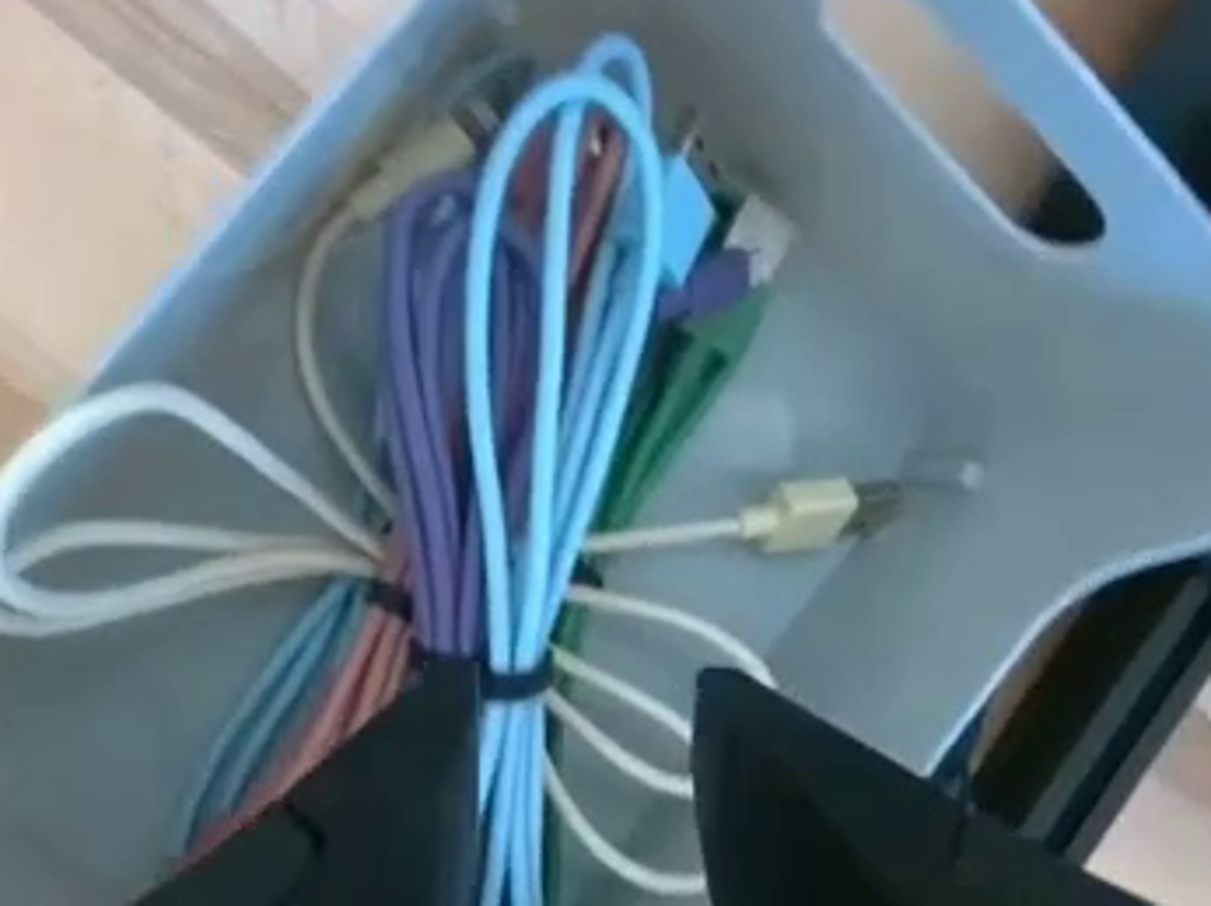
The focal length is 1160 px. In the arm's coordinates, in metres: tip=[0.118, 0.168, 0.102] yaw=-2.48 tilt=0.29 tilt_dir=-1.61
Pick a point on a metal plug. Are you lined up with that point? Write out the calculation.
Metal plug: pixel (803, 515)
Going straight down, the gripper lands at: (468, 573)
Error right in the picture ~ 0.075 m
Error up in the picture ~ 0.001 m
Picture right, in the arm's axes = (cos(yaw), sin(yaw)) = (cos(-2.48), sin(-2.48)) = (-0.789, -0.614)
Picture up, in the arm's axes = (-sin(yaw), cos(yaw)) = (0.614, -0.789)
Move = error right * picture right + error up * picture up = 0.075 * (-0.789, -0.614) + 0.001 * (0.614, -0.789) = (-0.059, -0.047) m
New position = tip + move = (0.118, 0.168) + (-0.059, -0.047) = (0.059, 0.121) m
Distance to move = sqrt((-0.059)**2 + (-0.047)**2) = 0.075 m
Lined up (within 0.02 m)? 0.075 >= 0.02, so no
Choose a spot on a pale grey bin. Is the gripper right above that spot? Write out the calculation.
Pale grey bin: pixel (1111, 334)
Going straight down, the gripper lands at: (468, 573)
Error right in the picture ~ 0.106 m
Error up in the picture ~ 0.037 m
Picture right, in the arm's axes = (cos(yaw), sin(yaw)) = (cos(-2.48), sin(-2.48)) = (-0.789, -0.614)
Picture up, in the arm's axes = (-sin(yaw), cos(yaw)) = (0.614, -0.789)
Move = error right * picture right + error up * picture up = 0.106 * (-0.789, -0.614) + 0.037 * (0.614, -0.789) = (-0.061, -0.094) m
New position = tip + move = (0.118, 0.168) + (-0.061, -0.094) = (0.057, 0.074) m
Distance to move = sqrt((-0.061)**2 + (-0.094)**2) = 0.112 m
Lined up (within 0.02 m)? 0.112 >= 0.02, so no
